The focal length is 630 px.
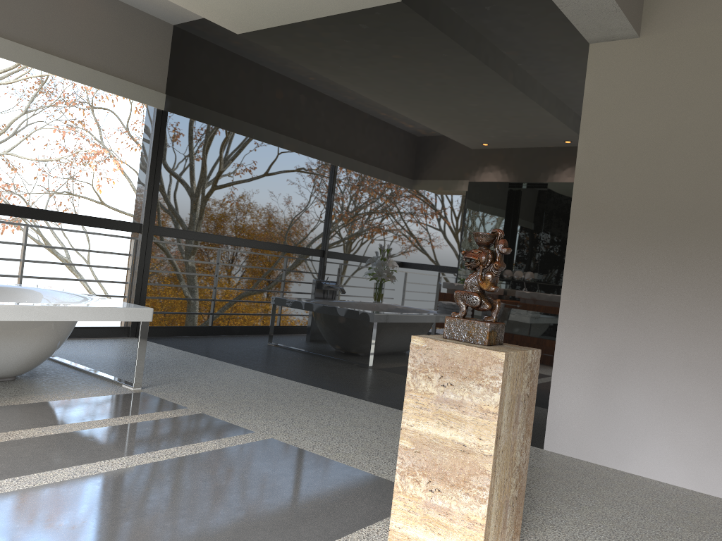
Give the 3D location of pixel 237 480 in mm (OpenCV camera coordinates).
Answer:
(-488, 860, 2482)

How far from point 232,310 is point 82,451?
2576mm

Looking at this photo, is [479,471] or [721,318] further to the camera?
[721,318]

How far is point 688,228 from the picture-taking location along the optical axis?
317cm

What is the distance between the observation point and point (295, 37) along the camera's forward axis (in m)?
4.96

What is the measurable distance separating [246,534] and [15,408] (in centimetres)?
177

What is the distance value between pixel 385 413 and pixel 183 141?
3251 mm

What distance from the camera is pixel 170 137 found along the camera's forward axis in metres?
5.85

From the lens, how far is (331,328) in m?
4.52

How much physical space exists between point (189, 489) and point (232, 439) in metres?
0.70

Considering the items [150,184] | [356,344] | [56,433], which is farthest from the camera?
[150,184]

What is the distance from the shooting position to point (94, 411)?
324cm

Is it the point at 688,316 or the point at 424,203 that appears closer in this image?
the point at 688,316

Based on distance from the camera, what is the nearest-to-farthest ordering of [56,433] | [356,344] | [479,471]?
[479,471], [56,433], [356,344]

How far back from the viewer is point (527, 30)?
3.78m

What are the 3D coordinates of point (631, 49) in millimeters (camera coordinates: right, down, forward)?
(1473, -1170, 3406)

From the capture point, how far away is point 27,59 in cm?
493

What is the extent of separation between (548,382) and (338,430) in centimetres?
121

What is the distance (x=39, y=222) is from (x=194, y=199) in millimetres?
2248

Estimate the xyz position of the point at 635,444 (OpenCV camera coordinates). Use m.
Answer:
(1.42, 0.93, 3.24)

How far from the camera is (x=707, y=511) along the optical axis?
2.77 metres

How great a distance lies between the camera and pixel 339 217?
4550 millimetres

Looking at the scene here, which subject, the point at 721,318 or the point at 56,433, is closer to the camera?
the point at 56,433
